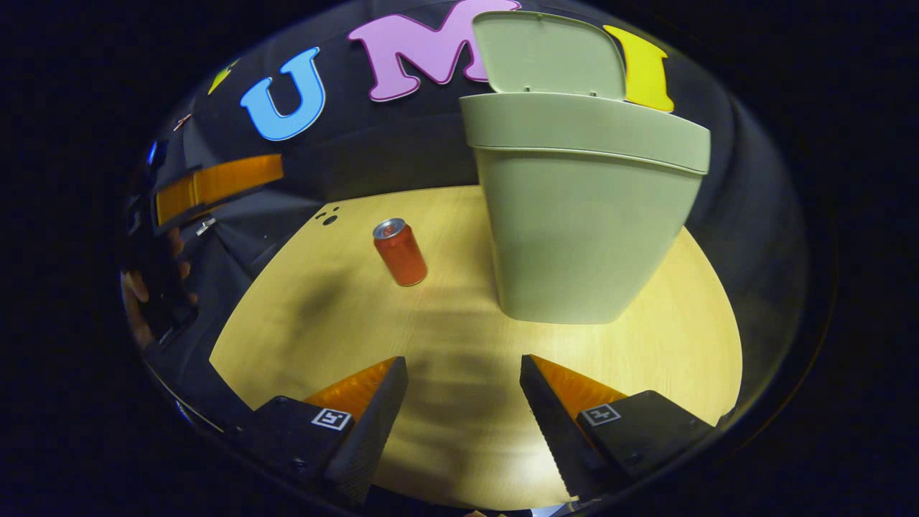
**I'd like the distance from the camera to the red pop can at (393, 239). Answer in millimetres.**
320 mm

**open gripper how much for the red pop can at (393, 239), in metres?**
0.057 m

